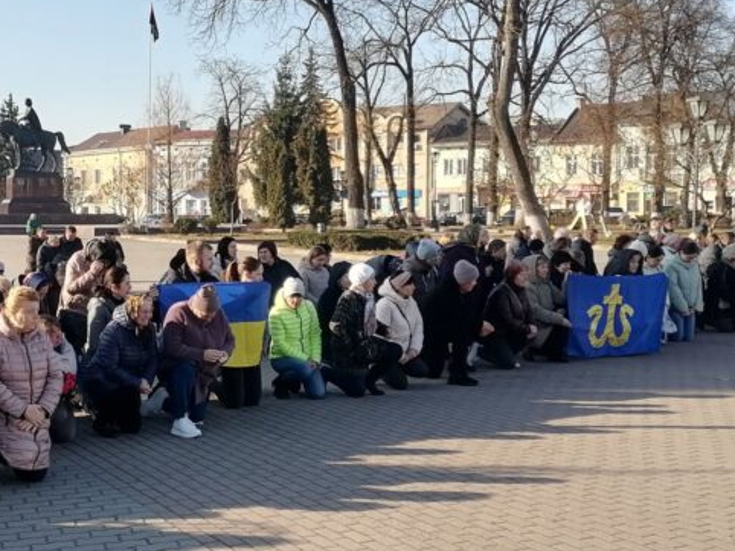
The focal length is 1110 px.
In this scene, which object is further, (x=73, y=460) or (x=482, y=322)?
(x=482, y=322)

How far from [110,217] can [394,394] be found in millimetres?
45370

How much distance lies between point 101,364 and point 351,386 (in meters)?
3.41

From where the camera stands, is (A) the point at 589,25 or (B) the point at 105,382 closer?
(B) the point at 105,382

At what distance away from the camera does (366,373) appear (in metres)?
12.8

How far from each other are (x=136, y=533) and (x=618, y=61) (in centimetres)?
4045

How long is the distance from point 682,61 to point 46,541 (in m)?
42.2

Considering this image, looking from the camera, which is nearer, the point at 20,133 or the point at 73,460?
the point at 73,460

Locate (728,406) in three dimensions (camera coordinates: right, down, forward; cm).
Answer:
(376, 139, 1248)

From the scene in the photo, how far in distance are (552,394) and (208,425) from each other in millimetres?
4240

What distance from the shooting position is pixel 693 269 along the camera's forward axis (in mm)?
17970

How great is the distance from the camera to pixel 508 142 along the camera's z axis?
30.1 metres

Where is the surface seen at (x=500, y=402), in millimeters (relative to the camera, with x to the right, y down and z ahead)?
(1419, 1380, 12461)

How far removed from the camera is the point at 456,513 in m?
7.88

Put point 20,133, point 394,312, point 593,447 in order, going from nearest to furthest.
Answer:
point 593,447
point 394,312
point 20,133

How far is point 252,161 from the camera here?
74148mm

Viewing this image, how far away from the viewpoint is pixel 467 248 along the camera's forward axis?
47.1 feet

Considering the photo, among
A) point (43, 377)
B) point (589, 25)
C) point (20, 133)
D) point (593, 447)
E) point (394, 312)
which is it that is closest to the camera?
point (43, 377)

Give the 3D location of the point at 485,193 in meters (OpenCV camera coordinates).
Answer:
(7.09, -5.05, 70.18)

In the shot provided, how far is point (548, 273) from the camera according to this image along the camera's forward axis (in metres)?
15.9

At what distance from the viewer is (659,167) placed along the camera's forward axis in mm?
44993

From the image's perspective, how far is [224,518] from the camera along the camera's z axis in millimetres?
7608

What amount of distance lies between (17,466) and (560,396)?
671 centimetres
